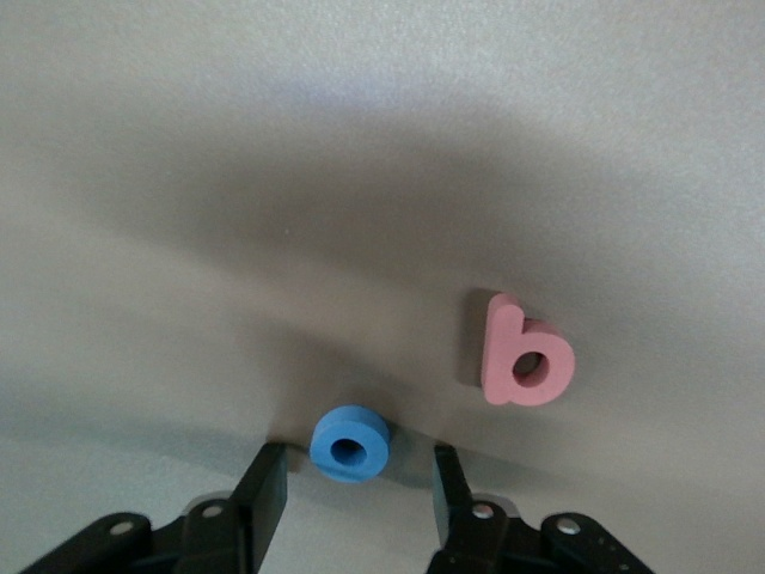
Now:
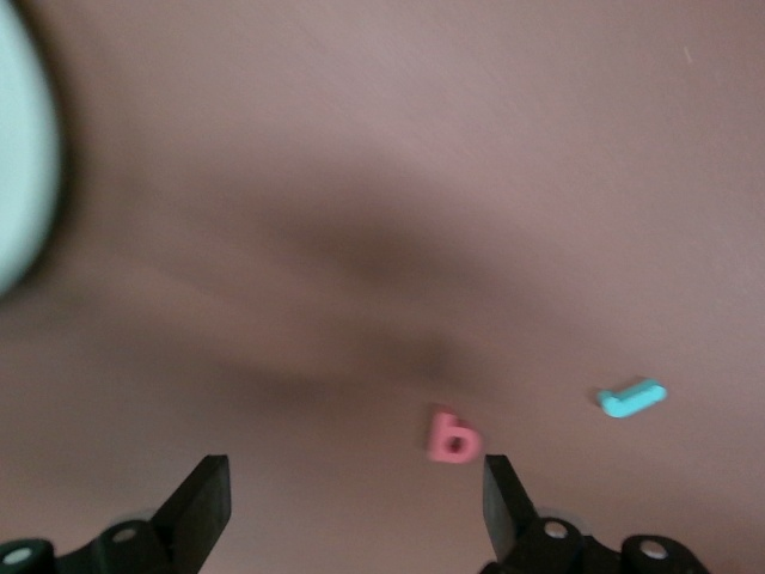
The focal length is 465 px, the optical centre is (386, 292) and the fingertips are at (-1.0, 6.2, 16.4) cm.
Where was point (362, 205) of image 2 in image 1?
out of view
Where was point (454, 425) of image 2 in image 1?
[529, 330]
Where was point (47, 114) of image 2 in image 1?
out of view
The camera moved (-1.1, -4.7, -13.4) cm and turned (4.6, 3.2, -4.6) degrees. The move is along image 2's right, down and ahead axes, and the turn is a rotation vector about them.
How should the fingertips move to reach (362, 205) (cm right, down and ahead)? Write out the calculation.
In image 1: out of view, so can't triangulate
Estimated depth ≈ 22.5 cm
Right of the camera = (x − centre x) × depth / focal length = (362 − 386) × 22.5 / 465 = -1.2 cm
Down from the camera = (y − centre y) × depth / focal length = (205 − 292) × 22.5 / 465 = -4.2 cm
Offset = (right, down, depth) − fingertips = (-1.2, -4.2, 22.5) − (-1.0, 6.2, 16.4) = (-0.2, -10.4, 6.1) cm
Between the fingers? no
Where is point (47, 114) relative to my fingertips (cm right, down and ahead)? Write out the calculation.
In image 1: out of view, so can't triangulate
Estimated depth ≈ 19.4 cm
Right of the camera ≈ -14.3 cm
Down from the camera ≈ -7.5 cm
Offset = (right, down, depth) − fingertips = (-14.3, -7.5, 19.4) − (-1.0, 6.2, 16.4) = (-13.3, -13.7, 3.0) cm
Between the fingers? no
